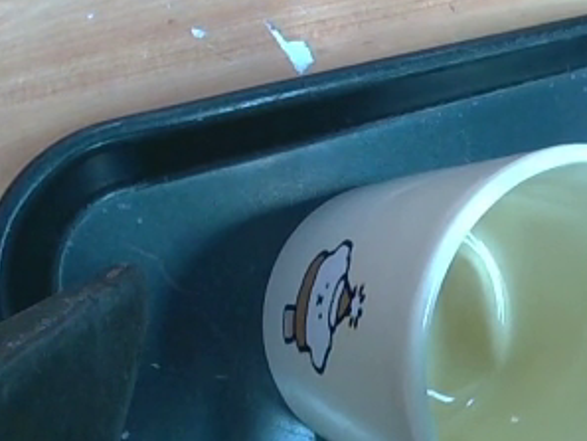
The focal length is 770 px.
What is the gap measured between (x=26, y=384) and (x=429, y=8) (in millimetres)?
177

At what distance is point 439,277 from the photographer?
0.130 meters

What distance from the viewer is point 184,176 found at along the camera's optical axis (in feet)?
0.697

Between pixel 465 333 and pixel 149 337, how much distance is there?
91mm

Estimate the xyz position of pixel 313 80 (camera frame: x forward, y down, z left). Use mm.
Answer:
(199, -36, -5)

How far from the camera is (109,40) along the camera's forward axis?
20.9cm

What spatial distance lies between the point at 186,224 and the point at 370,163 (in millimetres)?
57

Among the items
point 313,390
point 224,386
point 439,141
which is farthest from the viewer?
point 439,141

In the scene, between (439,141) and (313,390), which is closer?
(313,390)

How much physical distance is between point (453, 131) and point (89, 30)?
110 mm

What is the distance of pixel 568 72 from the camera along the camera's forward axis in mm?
251

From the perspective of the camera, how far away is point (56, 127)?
205 mm

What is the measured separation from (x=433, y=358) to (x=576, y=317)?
48 mm

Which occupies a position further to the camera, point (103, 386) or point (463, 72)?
point (463, 72)

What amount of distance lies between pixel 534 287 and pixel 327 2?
4.04 inches

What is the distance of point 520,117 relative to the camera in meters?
0.245

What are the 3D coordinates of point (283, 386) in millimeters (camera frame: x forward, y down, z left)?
(208, 44, 2)

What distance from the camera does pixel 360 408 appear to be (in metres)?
0.154

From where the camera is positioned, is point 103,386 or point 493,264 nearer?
point 103,386

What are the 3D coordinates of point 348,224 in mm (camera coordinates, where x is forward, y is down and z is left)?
(180, 1, -13)

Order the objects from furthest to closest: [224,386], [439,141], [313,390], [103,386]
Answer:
1. [439,141]
2. [224,386]
3. [313,390]
4. [103,386]

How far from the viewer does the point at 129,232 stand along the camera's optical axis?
8.19 inches

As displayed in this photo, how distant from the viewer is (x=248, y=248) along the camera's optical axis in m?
0.217
